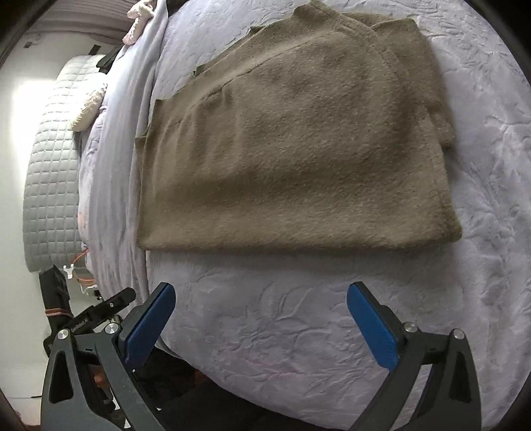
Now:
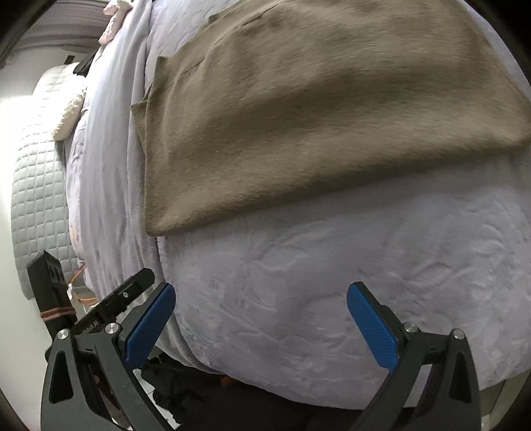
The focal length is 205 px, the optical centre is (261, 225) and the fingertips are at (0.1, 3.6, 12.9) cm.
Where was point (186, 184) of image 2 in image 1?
[162, 220]
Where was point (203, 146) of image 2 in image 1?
[173, 198]
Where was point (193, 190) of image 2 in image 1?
[165, 226]
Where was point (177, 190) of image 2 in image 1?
[157, 222]
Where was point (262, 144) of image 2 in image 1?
[202, 210]
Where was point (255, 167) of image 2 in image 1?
[196, 226]
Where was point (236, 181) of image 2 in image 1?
[186, 231]
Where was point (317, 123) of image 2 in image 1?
[232, 204]
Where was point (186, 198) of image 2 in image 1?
[161, 230]
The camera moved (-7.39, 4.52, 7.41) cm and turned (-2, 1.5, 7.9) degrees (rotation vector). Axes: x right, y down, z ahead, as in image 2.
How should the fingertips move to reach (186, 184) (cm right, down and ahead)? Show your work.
In image 1: (162, 220)
Lens distortion: too large to triangulate
Estimated depth ~ 18.8 cm
Right of the camera ~ -7.4 cm
Down from the camera ~ -4.0 cm
Offset = (right, down, depth) - fingertips = (-7.4, -4.0, 18.8) - (0.1, 3.6, 12.9) = (-7.5, -7.6, 5.9) cm
Between the fingers? no
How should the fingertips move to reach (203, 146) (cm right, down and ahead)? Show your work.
In image 1: (173, 198)
Lens distortion: too large to triangulate
Estimated depth ~ 16.8 cm
Right of the camera ~ -5.2 cm
Down from the camera ~ -7.1 cm
Offset = (right, down, depth) - fingertips = (-5.2, -7.1, 16.8) - (0.1, 3.6, 12.9) = (-5.3, -10.7, 3.9) cm
Between the fingers? no
